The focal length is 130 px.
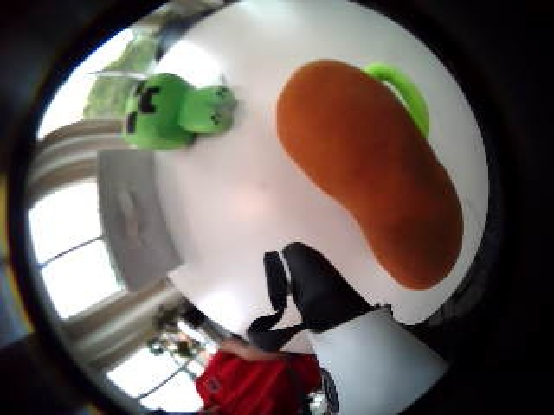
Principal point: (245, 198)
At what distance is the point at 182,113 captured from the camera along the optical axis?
0.17m

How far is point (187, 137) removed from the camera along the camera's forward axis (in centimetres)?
20.4

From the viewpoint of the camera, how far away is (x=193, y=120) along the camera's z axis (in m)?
0.16

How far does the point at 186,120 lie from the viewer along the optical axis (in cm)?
16.8

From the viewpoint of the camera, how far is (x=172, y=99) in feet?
0.50

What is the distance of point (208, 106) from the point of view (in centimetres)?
15.1

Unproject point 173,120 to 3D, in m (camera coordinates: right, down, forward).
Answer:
(-0.108, -0.118, 0.168)

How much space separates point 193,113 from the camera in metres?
0.16

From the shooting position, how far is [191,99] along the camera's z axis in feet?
0.52

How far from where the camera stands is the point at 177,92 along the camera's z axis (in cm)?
15.5
